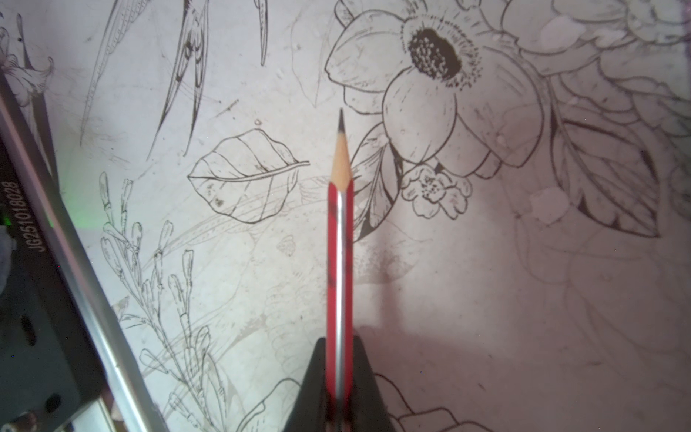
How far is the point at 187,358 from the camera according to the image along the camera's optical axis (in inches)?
4.44

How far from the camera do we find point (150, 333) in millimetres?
117

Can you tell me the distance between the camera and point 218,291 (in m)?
0.111

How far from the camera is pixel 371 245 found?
99 millimetres

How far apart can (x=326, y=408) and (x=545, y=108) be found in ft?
0.376

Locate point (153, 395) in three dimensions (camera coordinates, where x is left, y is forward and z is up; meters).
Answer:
(0.090, 0.115, -0.078)

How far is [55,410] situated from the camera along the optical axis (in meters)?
0.112

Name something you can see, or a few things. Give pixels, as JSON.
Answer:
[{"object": "red-and-black pencil", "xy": [339, 242]}]

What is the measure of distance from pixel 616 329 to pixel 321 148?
11.6 centimetres

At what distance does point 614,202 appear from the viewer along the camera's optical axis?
0.280ft

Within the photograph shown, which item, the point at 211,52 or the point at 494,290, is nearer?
the point at 494,290

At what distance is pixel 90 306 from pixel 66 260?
0.028m

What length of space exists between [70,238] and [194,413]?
0.108m

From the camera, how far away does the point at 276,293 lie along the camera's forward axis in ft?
0.347

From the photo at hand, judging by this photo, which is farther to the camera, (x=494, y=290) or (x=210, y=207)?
(x=210, y=207)

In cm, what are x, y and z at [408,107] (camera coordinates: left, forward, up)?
(-2.4, 9.9, 4.0)

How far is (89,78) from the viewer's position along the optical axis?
131 mm

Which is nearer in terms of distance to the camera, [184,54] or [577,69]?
[577,69]
